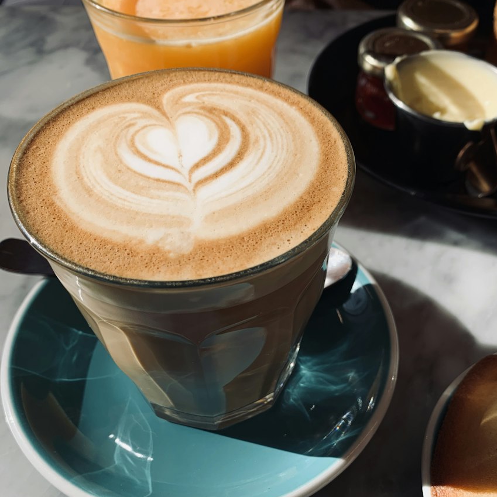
Give your best guess for how wide the small glass jar of jam seen at (376,66) is. [centimeters] Number only.
=> 4.5
Give your best guess for how wide the small bowl of butter seen at (445,107) is. [centimeters] Number only.
=> 5.4
Give your best guess for how wide the glass tumbler of coffee seen at (189,228) is. [centimeters] Number only.
=> 9.3
Estimate how far from the lens the glass tumbler of coffee seen at (189,228) is. [centimeters] Number only.
=> 25.6
Check the length of the metal jar lid seen at (390,47). [centimeters] Number only.
=> 3.6
